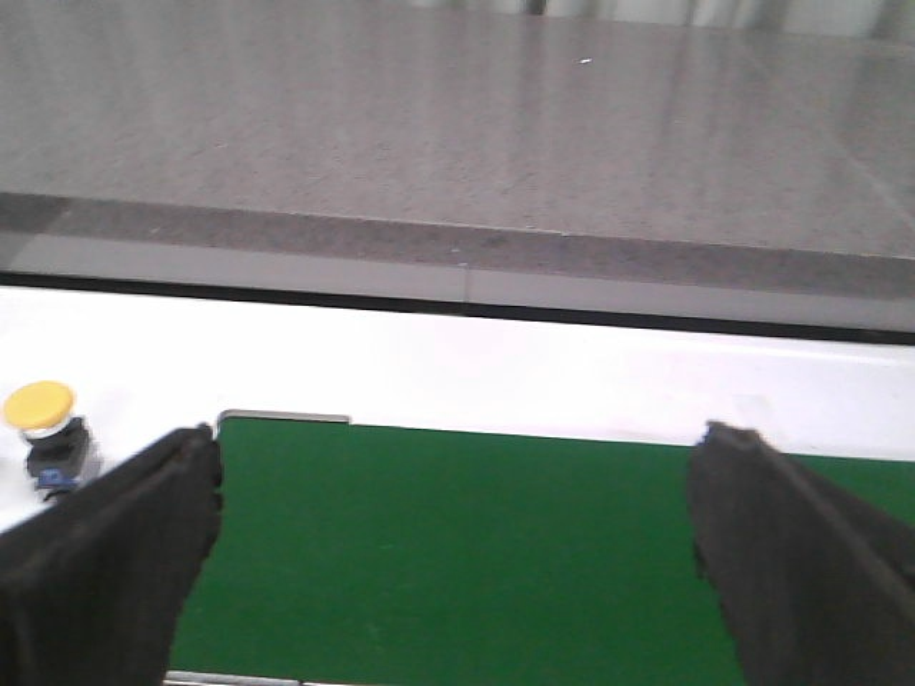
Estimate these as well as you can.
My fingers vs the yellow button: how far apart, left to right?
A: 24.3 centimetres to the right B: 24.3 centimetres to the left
B
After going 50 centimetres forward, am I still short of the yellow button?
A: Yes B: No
B
